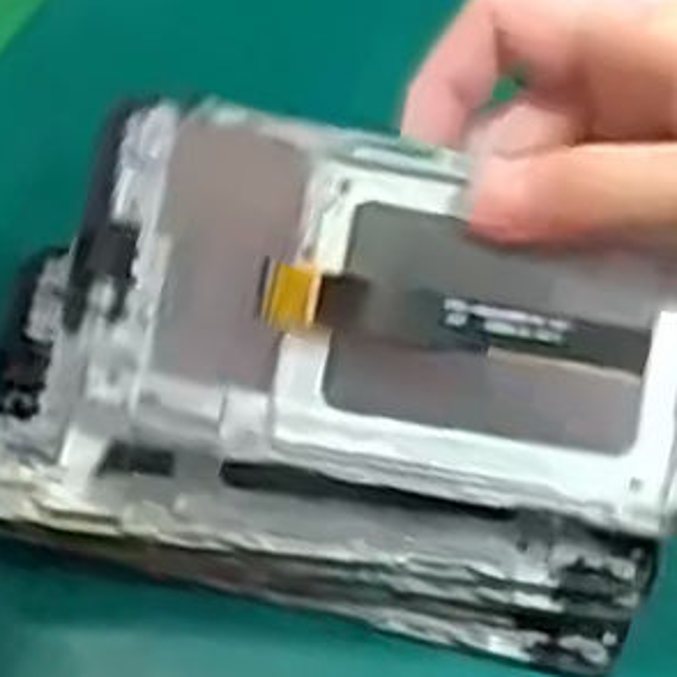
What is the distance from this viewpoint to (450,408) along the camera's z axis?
341mm

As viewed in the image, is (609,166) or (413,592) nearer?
(609,166)

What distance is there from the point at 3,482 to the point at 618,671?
150 mm

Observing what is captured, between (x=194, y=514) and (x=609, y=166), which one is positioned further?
(x=194, y=514)

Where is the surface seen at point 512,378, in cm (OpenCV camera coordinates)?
(3.8, 0.9, 34.1)

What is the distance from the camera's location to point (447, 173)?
342mm

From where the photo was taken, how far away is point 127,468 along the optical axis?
14.14 inches

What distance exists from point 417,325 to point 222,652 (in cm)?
9.7

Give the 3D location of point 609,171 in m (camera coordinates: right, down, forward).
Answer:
(0.056, -0.035, 0.321)

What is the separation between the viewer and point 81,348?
1.119ft

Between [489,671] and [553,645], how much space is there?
0.055ft

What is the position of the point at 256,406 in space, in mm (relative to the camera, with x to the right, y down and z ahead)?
(-18, 15, 340)

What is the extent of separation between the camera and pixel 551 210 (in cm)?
32.7

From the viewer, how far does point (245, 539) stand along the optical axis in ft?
1.167

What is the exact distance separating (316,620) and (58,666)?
6.2 cm

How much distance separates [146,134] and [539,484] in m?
0.115

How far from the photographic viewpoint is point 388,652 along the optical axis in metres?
0.373

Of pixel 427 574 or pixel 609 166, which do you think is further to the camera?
pixel 427 574

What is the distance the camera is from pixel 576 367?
34.1 centimetres

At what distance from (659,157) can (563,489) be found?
75mm

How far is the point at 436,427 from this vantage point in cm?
34.1
